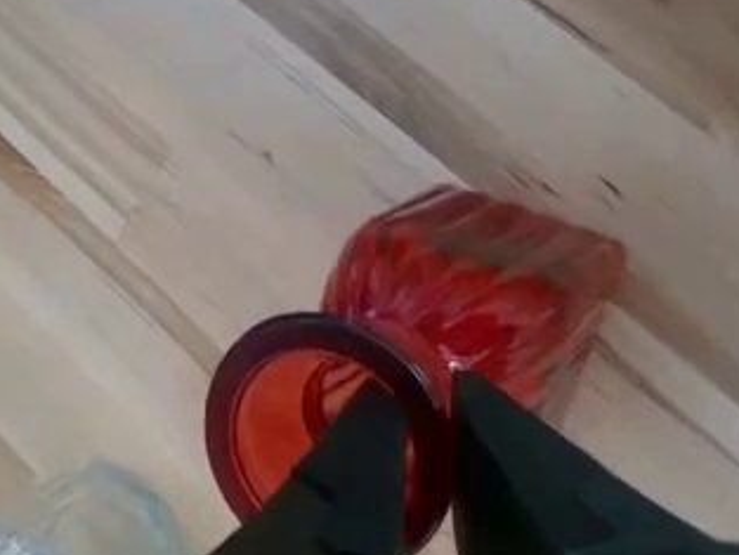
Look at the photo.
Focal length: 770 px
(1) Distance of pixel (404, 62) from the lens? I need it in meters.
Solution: Looks like 0.204m.
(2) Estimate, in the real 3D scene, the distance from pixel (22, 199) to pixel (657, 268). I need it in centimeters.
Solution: Close to 20.5cm.
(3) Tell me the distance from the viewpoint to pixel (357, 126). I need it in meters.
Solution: That's 0.211m.
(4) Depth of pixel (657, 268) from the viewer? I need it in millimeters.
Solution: Estimated at 187mm.
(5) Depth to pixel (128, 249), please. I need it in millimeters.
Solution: The camera is 246mm from pixel (128, 249).
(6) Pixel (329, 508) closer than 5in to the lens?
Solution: Yes
